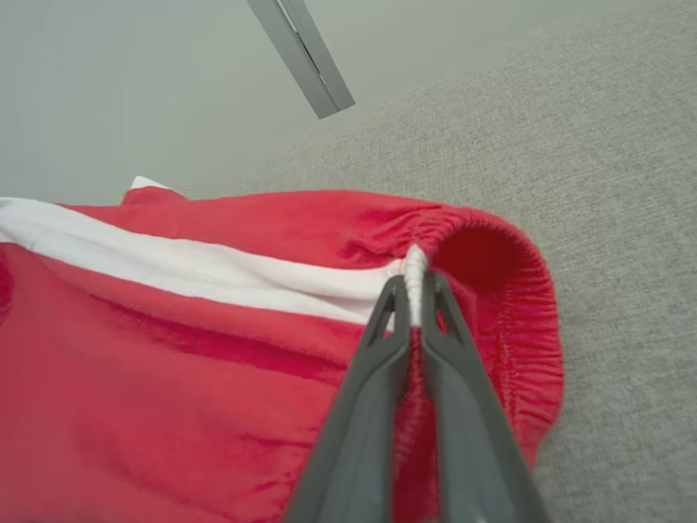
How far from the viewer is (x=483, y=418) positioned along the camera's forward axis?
0.061 metres

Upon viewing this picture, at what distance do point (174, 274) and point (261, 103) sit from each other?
0.596m

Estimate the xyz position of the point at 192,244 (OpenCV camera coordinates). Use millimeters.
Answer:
(-65, -7, 176)

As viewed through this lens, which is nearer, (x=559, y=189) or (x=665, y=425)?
(x=665, y=425)

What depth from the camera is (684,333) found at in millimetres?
103

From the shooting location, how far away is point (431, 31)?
574 millimetres

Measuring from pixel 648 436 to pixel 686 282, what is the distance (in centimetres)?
5.1

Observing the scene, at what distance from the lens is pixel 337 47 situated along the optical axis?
612 millimetres

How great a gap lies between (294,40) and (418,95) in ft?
1.321

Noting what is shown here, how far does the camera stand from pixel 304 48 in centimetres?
62.1

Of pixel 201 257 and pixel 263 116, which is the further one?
pixel 263 116

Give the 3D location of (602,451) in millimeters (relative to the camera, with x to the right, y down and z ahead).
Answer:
(68, 51, 98)

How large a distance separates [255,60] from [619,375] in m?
0.682

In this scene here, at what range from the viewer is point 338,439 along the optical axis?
0.203 feet

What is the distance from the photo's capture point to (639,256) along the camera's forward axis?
0.124m

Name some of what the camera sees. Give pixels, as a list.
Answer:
- garment (150,369)

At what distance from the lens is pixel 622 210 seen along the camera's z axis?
13.8 centimetres

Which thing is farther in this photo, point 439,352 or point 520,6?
point 520,6
